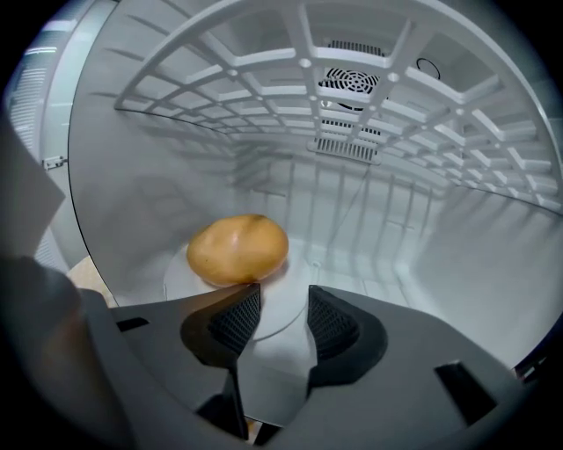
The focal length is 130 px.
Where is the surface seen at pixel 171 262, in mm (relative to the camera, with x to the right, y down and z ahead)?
(-134, 49, 131)

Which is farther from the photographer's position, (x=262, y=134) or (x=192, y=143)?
(x=262, y=134)

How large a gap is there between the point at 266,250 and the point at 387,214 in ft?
0.60

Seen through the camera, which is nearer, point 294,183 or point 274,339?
point 274,339

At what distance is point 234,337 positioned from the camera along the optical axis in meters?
0.07

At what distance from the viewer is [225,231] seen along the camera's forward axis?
0.10 metres

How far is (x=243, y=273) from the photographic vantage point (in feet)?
0.32

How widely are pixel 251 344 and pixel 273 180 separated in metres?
0.21

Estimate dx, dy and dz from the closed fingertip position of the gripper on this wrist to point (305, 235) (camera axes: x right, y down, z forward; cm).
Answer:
(4.4, -3.0, 10.8)

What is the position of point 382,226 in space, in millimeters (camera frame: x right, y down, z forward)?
(151, 7, 175)

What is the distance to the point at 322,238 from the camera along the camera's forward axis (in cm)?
20.8

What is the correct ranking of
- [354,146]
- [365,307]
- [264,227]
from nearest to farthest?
[365,307] < [264,227] < [354,146]

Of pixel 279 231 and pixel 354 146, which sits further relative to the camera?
pixel 354 146

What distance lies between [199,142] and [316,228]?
0.21 metres

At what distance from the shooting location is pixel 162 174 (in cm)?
10.8

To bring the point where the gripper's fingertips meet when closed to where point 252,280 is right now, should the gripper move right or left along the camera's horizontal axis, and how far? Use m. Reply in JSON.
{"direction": "left", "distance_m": 0.021}

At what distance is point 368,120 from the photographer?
2.81 inches

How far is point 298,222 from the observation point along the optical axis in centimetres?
21.1

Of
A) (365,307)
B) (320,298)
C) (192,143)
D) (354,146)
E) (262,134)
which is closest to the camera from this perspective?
(365,307)

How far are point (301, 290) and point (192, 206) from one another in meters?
0.17

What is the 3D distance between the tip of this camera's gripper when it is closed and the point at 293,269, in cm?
5.3

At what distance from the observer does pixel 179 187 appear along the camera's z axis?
133 mm

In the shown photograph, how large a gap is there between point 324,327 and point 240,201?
0.21 m

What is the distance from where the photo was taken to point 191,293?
0.347 ft

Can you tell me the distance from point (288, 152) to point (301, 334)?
0.22 m

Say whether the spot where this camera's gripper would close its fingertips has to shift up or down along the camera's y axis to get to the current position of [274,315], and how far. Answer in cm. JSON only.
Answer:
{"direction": "down", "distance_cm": 3.1}

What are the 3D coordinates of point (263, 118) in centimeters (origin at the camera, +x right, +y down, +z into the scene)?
(-2.0, -10.8, 11.8)
